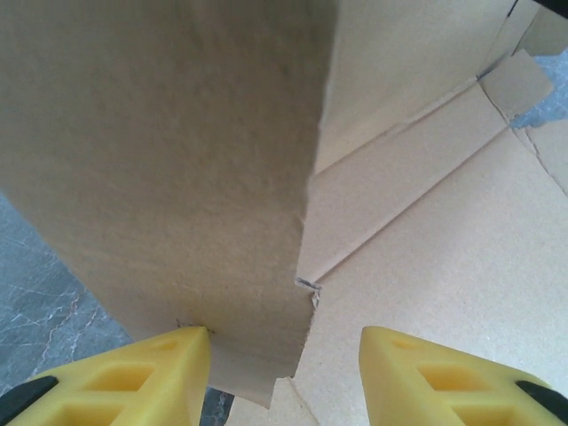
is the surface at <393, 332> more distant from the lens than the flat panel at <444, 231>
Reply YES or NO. NO.
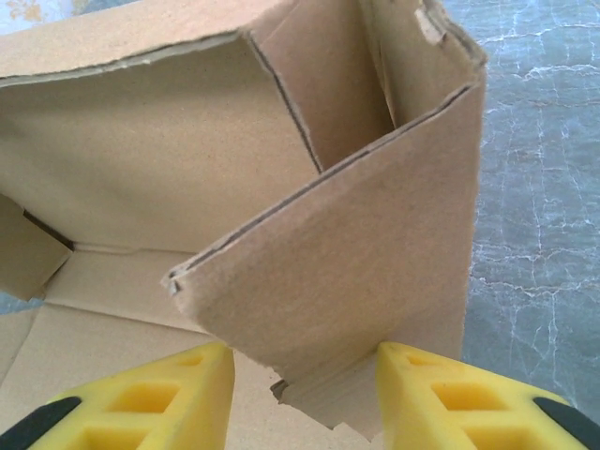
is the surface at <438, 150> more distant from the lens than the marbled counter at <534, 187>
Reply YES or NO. NO.
